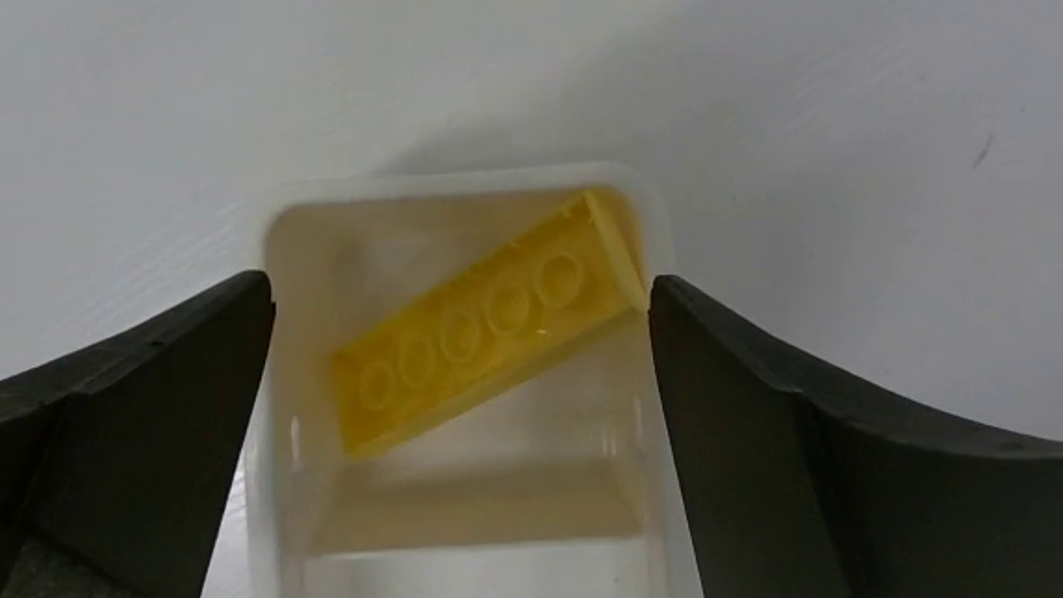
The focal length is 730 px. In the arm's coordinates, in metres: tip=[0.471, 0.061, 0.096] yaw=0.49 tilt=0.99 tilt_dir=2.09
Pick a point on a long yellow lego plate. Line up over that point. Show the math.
Long yellow lego plate: pixel (488, 325)
Going straight down, the gripper lands at: (468, 292)
Error right in the picture ≈ 0.006 m
Error up in the picture ≈ -0.009 m
Picture right, in the arm's axes = (cos(yaw), sin(yaw)) = (cos(0.49), sin(0.49)) = (0.882, 0.471)
Picture up, in the arm's axes = (-sin(yaw), cos(yaw)) = (-0.471, 0.882)
Move = error right × picture right + error up × picture up = 0.006 × (0.882, 0.471) + (-0.009) × (-0.471, 0.882) = (0.010, -0.005) m
New position = tip + move = (0.471, 0.061) + (0.010, -0.005) = (0.481, 0.056) m
Length of the move = √(0.010² + (-0.005)²) = 0.011 m
Lined up already (within 0.02 m)? 0.011 < 0.02, so yes
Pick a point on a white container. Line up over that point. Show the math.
White container: pixel (288, 502)
Going straight down, the gripper lands at: (468, 292)
Error right in the picture ≈ -0.042 m
Error up in the picture ≈ -0.050 m
Picture right, in the arm's axes = (cos(yaw), sin(yaw)) = (cos(0.49), sin(0.49)) = (0.882, 0.471)
Picture up, in the arm's axes = (-sin(yaw), cos(yaw)) = (-0.471, 0.882)
Move = error right × picture right + error up × picture up = -0.042 × (0.882, 0.471) + (-0.050) × (-0.471, 0.882) = (-0.013, -0.064) m
New position = tip + move = (0.471, 0.061) + (-0.013, -0.064) = (0.458, -0.003) m
Length of the move = √((-0.013)² + (-0.064)²) = 0.065 m
Lined up already (within 0.02 m)? 0.065 ≥ 0.02, so no
